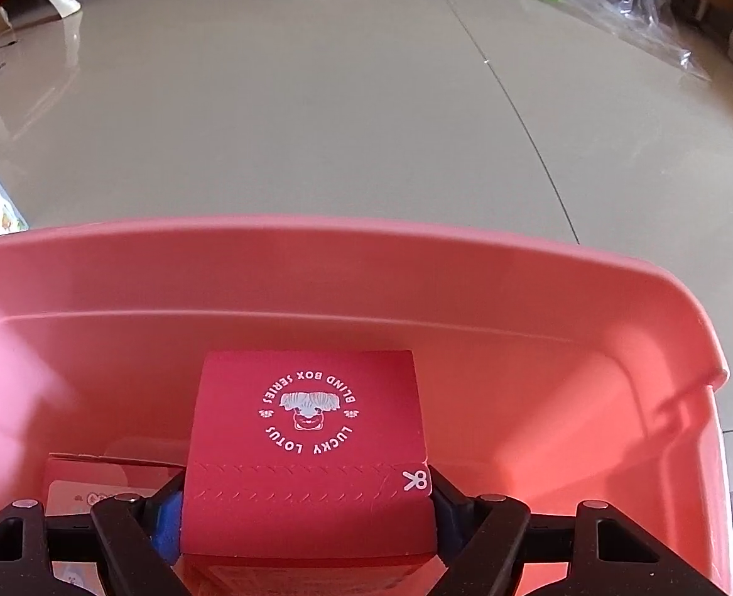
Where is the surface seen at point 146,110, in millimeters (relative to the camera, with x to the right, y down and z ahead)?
(-223, -207, 432)

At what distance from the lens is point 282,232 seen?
0.124 meters

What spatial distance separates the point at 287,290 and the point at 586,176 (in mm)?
366

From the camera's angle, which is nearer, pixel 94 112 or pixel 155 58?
pixel 94 112

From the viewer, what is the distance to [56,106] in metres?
0.454

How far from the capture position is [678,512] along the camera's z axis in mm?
104

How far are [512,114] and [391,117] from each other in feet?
0.421

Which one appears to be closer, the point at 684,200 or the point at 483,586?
the point at 483,586

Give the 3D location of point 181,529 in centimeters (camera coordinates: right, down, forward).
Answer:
(-4.3, 5.4, 9.5)

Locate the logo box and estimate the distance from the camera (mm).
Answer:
[309, 459], 110 mm

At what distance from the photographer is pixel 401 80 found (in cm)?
46.7

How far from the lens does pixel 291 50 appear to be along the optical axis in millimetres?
505

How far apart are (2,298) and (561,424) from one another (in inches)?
8.84

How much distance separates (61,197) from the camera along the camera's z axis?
1.172ft

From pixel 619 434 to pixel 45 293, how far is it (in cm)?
20.8

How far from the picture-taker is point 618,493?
0.442 ft

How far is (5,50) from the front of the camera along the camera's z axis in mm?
614
